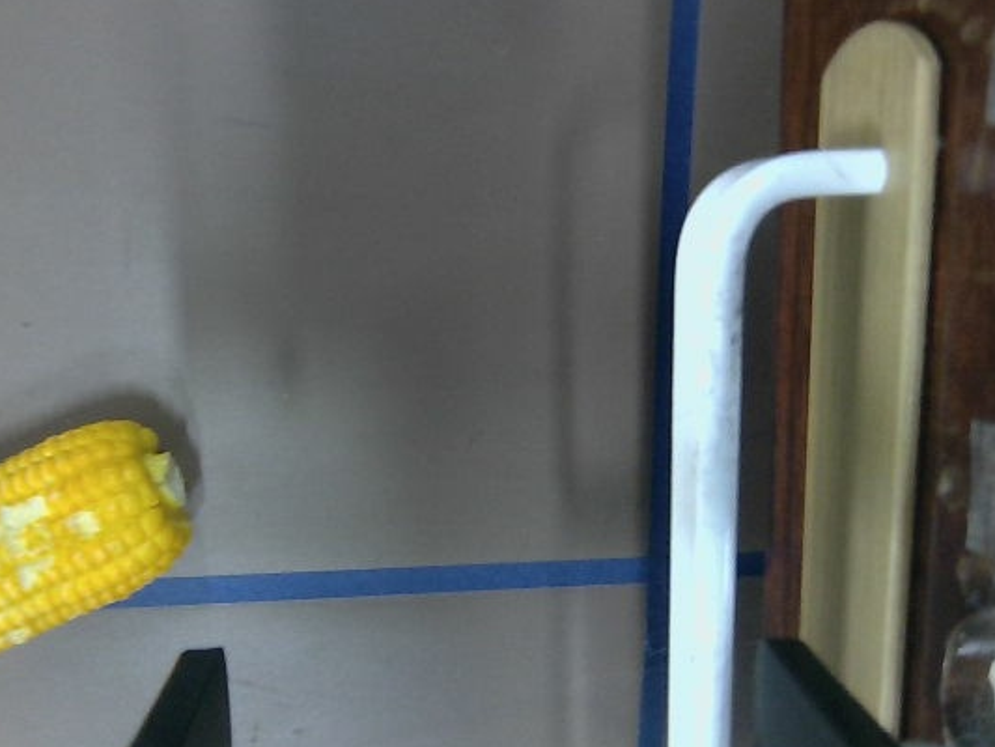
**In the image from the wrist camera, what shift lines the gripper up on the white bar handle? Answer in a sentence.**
That's 3.9 centimeters to the right and 8.3 centimeters up.

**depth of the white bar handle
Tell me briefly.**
Roughly 14.2 centimeters.

